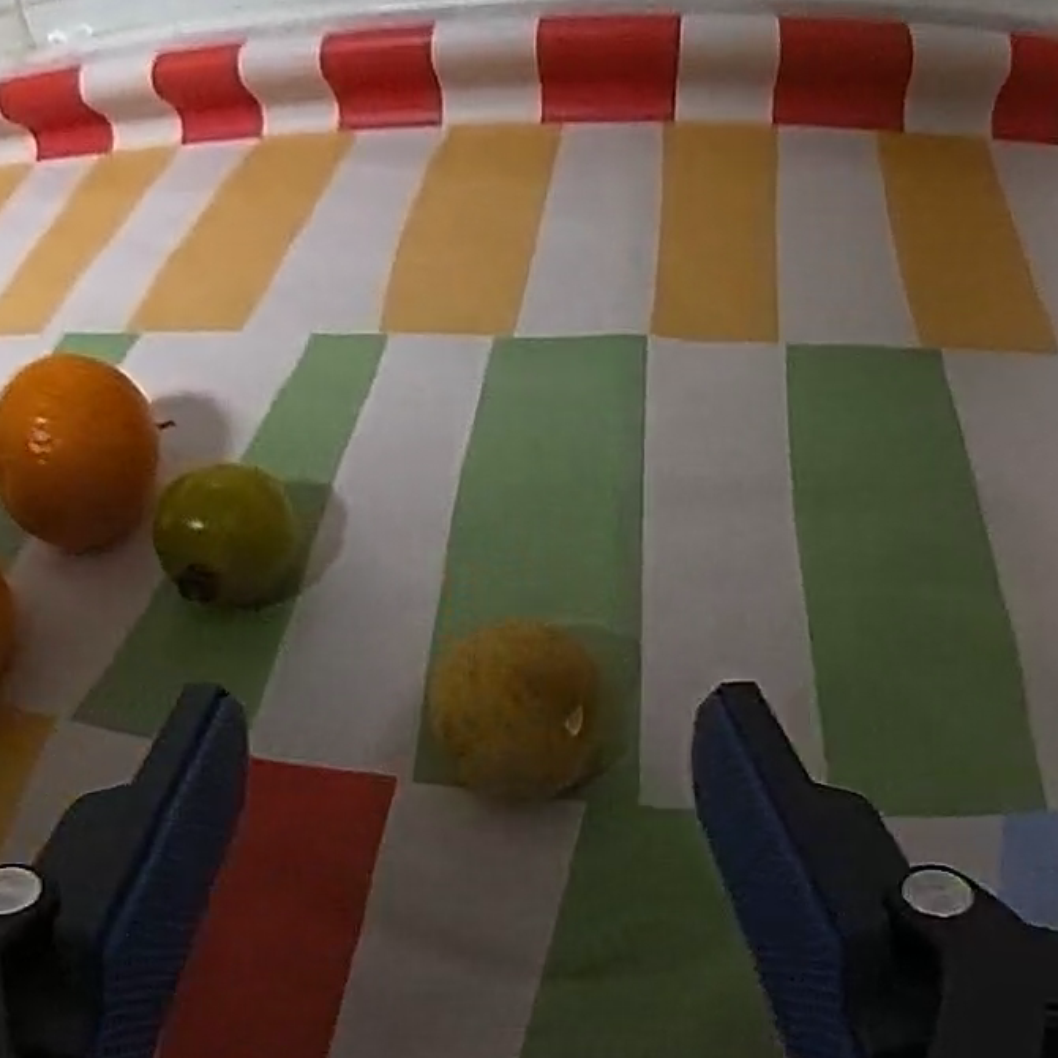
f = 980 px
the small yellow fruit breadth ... 2.7 cm
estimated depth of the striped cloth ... 18.4 cm
